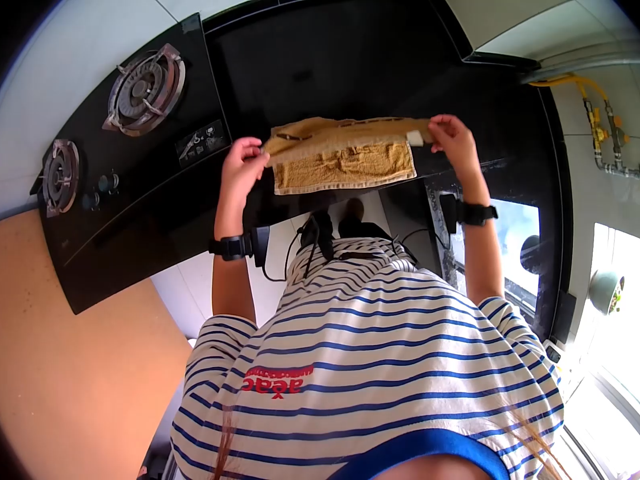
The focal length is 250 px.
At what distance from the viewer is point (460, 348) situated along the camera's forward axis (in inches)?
6.90

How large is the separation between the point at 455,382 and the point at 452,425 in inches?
1.55

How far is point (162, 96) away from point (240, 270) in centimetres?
39.4

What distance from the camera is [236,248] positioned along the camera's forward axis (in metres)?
0.367

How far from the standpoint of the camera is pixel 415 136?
380mm

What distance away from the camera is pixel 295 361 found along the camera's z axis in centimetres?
18.3

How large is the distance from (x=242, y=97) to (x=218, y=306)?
0.555 metres

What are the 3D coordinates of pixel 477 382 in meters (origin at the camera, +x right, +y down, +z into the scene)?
(0.127, 0.115, 0.145)

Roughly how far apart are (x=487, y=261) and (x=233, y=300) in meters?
0.417

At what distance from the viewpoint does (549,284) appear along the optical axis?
0.684 m

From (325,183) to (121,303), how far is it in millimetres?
1291

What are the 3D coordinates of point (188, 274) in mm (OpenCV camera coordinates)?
(-854, 207, 1419)

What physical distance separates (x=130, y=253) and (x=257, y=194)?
42.2 centimetres

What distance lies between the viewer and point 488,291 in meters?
0.337

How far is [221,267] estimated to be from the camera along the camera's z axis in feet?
1.192

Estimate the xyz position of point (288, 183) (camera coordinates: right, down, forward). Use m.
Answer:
(-0.072, -0.127, 0.539)

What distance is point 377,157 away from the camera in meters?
0.530

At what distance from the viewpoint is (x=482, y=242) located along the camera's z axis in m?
0.341
